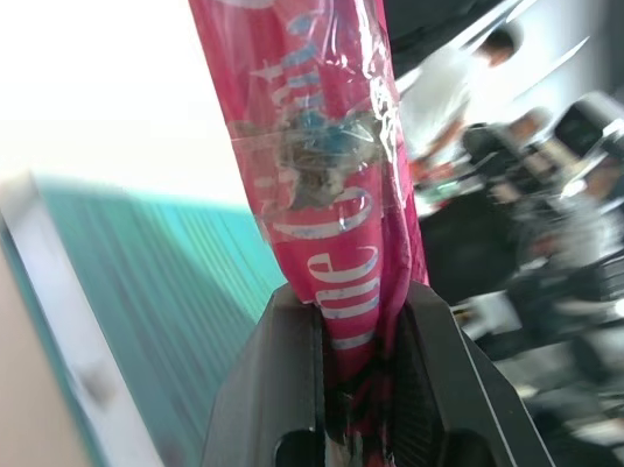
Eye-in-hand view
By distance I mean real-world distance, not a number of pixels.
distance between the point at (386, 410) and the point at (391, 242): 2.8 cm.
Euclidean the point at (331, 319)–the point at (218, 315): 14.8 cm.
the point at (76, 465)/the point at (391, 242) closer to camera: The point at (391, 242).
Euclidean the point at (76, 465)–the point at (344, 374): 12.7 cm.
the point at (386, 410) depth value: 7.4 cm.
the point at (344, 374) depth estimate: 7.2 cm.
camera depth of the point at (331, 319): 6.9 cm.
